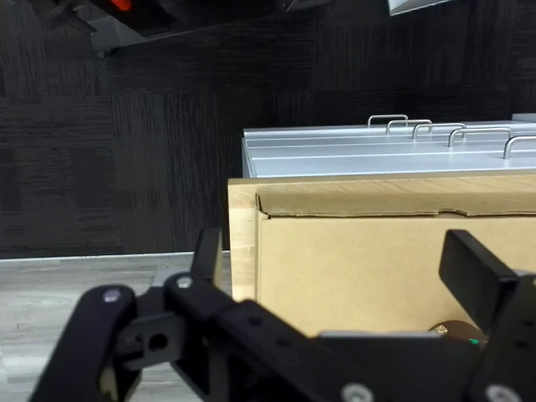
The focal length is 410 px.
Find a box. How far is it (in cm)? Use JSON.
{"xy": [349, 246], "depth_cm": 33.7}
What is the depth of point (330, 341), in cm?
9.6
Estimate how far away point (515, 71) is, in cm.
124.5
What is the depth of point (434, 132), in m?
0.95
